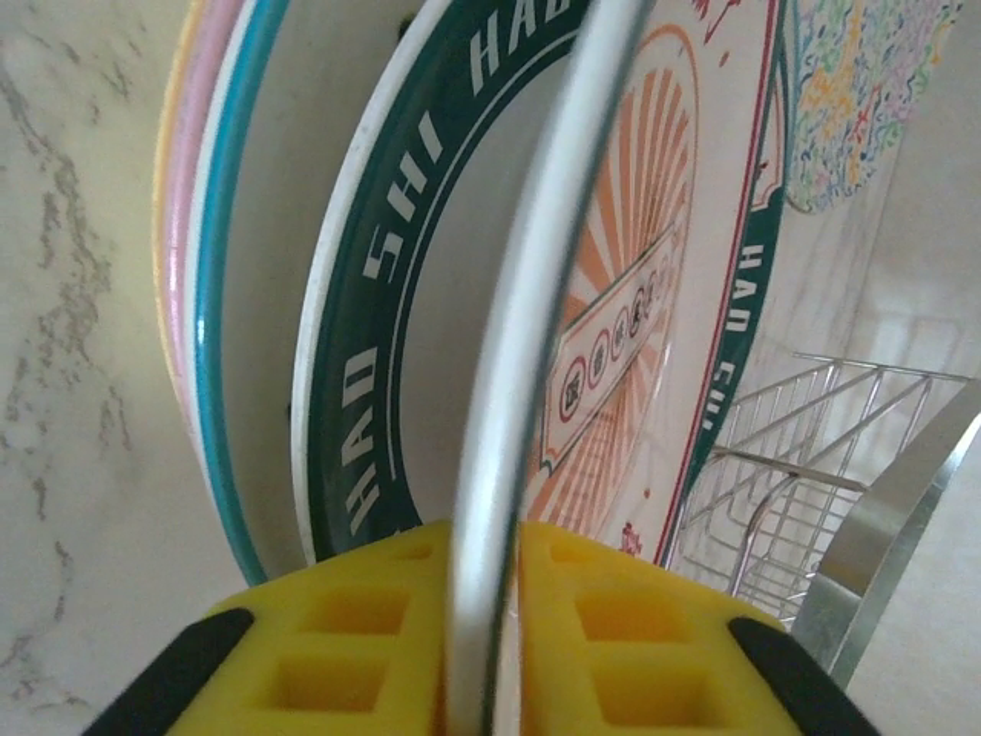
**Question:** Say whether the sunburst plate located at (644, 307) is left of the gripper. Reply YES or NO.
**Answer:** NO

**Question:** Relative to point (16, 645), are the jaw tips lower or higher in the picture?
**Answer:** higher

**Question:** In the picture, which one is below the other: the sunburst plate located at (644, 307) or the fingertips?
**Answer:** the fingertips

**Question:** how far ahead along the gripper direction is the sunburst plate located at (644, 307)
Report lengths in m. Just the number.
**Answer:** 0.076

